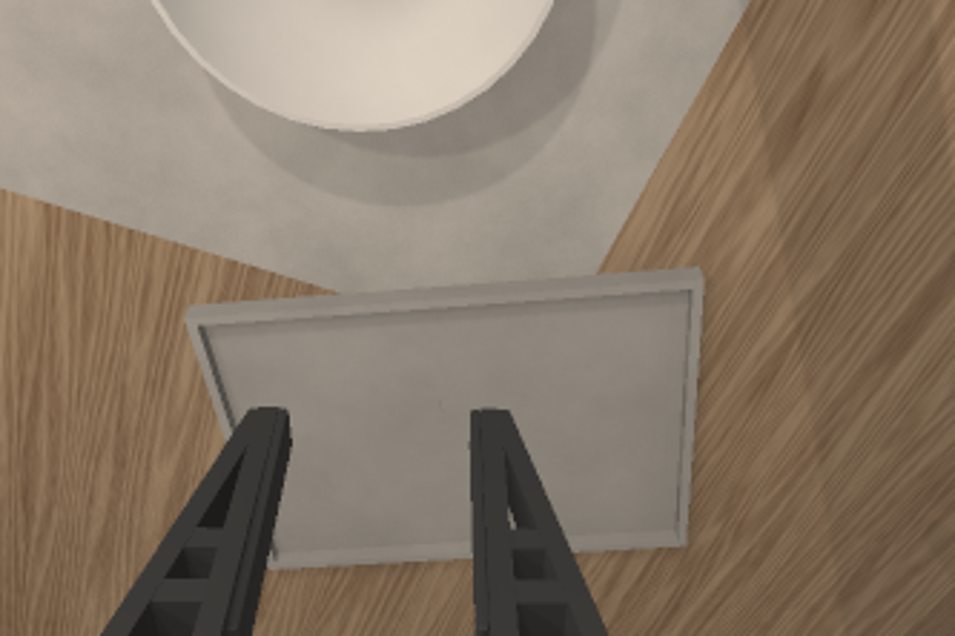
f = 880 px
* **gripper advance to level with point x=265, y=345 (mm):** 292
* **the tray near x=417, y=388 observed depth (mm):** 519
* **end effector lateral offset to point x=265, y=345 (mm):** left 95
